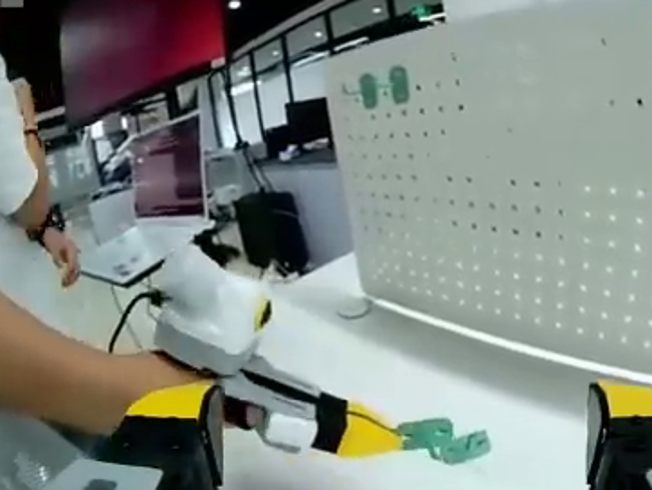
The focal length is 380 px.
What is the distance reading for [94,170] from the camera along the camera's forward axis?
15.418 ft

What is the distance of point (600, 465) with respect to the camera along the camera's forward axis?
64 mm

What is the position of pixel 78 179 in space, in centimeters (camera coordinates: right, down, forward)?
(-366.1, -82.2, 462.4)

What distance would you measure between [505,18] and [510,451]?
394mm

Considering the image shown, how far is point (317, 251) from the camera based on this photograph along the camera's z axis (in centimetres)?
273.1

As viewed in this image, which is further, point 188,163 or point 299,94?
point 299,94

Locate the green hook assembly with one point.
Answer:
(445,442)

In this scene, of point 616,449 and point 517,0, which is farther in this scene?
point 517,0

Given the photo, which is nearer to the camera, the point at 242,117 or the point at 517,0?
the point at 517,0

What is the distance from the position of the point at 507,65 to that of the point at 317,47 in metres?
4.875

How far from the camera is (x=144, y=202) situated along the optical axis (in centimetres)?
93.9

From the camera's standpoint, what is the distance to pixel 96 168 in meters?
4.684

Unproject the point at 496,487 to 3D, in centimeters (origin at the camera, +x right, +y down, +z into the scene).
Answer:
(12.7, 20.6, 24.6)

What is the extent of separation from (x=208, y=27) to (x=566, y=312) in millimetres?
695

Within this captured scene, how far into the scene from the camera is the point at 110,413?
21.4 centimetres

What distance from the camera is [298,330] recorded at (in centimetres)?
56.4

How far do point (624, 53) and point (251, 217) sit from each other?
2737 mm

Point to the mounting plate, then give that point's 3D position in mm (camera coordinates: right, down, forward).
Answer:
(651,217), at (266, -18, 230)

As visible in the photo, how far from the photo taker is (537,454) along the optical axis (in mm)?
259
